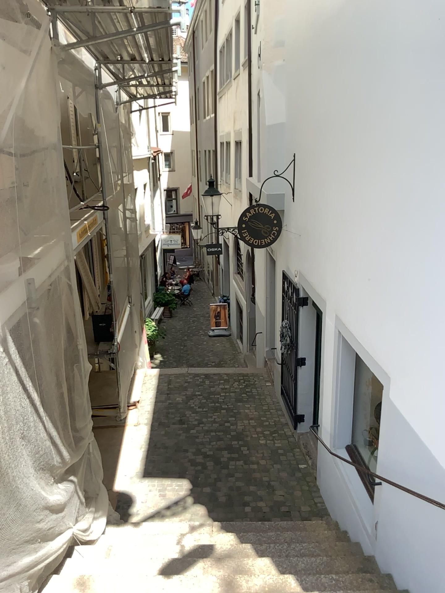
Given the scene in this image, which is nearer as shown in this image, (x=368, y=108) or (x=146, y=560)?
(x=368, y=108)

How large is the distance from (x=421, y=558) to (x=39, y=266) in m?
2.95

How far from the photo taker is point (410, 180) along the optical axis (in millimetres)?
2879

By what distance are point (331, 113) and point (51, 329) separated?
9.82 feet

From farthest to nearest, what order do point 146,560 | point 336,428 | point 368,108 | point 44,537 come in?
1. point 336,428
2. point 146,560
3. point 368,108
4. point 44,537

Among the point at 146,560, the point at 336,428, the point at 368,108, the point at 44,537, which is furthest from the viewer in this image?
the point at 336,428

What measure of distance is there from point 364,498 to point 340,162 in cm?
278

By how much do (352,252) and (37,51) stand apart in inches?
103

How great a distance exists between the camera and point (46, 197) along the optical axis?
3.44 m

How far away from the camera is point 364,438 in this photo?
4414 mm

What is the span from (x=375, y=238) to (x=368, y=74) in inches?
45.4

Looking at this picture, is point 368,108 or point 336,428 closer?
point 368,108

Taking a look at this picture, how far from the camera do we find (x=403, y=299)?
3.05 m

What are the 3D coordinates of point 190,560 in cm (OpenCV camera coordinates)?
(-26, 204, 378)

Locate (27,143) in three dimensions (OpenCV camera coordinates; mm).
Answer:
(-1168, -903, 2947)

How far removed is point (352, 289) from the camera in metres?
4.03

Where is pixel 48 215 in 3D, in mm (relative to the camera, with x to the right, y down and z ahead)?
(-1239, -563, 3498)

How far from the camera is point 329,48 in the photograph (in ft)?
14.3

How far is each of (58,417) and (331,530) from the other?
283cm

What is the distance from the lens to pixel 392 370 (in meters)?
3.25

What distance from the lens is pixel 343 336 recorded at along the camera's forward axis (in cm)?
452

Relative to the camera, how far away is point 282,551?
4.08 metres
